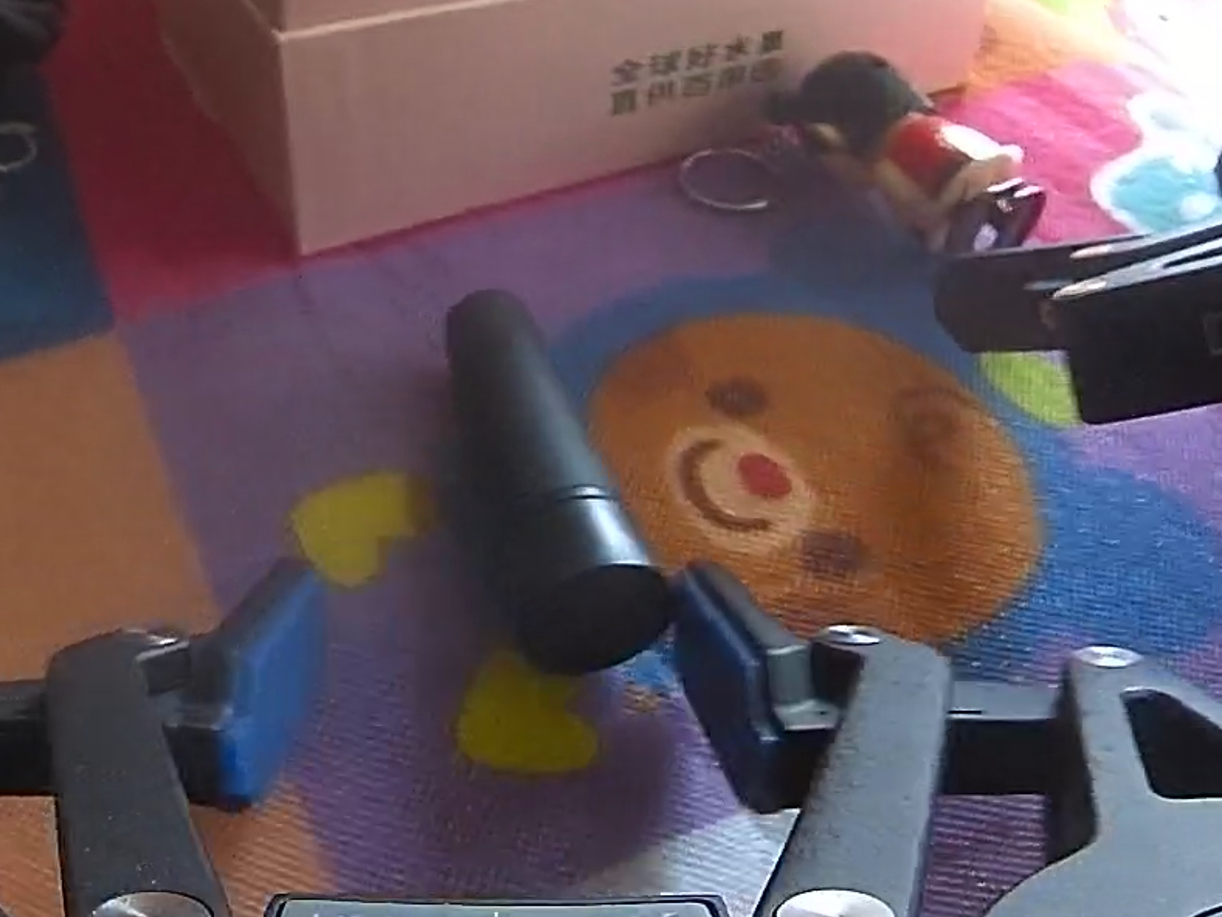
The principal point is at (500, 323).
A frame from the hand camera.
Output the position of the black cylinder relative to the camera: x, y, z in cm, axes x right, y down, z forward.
(1.1, 3.5, 14.3)
